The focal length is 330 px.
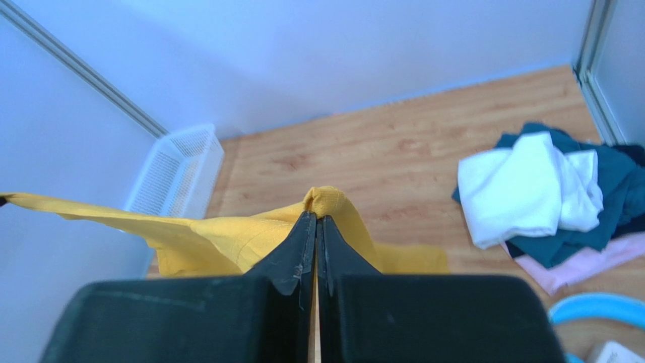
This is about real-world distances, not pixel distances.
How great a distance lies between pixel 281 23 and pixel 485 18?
0.434m

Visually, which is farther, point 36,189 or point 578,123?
point 36,189

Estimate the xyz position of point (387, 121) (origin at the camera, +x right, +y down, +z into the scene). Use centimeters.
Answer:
(18.0, -15.5, 85.1)

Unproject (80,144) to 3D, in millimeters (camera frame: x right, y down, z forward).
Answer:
(-656, -98, 888)

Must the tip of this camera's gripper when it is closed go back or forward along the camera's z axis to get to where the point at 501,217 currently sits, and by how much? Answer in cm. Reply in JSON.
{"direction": "forward", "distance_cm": 36.2}

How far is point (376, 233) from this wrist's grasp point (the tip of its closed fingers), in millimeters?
568

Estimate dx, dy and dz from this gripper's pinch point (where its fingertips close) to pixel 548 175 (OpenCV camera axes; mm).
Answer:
(360, -25, 353)

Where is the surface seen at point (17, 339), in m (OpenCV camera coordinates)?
(-0.669, 0.353, 0.718)

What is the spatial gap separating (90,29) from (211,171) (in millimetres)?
462

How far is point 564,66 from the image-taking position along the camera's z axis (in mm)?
720

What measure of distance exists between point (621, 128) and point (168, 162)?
1.194 meters

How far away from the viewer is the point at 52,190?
0.815 meters

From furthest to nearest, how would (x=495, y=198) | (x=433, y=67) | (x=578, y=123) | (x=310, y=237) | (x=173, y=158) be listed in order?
(x=173, y=158), (x=433, y=67), (x=578, y=123), (x=495, y=198), (x=310, y=237)

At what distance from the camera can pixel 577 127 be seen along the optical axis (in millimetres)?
636

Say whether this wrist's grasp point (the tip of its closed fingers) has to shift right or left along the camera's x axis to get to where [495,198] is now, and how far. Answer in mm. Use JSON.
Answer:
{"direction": "right", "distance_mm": 294}

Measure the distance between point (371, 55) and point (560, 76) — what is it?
0.418 m

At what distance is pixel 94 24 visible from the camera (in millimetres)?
787

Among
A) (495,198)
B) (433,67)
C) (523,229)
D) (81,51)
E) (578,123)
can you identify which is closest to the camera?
(523,229)

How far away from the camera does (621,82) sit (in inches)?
24.17

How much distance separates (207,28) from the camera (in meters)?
0.760

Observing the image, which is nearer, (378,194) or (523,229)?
(523,229)

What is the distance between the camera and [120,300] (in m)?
0.033

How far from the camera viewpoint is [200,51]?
0.818 metres

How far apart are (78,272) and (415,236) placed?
853 mm

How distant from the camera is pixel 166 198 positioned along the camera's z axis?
105.5cm

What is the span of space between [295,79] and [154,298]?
2.875 ft

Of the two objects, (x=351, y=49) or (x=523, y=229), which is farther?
(x=351, y=49)
